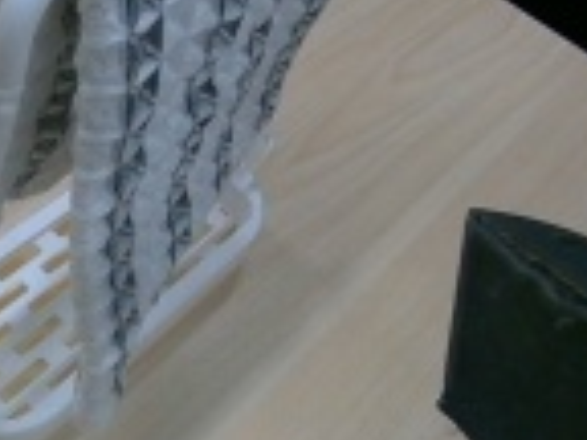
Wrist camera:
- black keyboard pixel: not in view
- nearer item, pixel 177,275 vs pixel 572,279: pixel 572,279
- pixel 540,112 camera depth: 20 inches
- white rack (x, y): 30,323
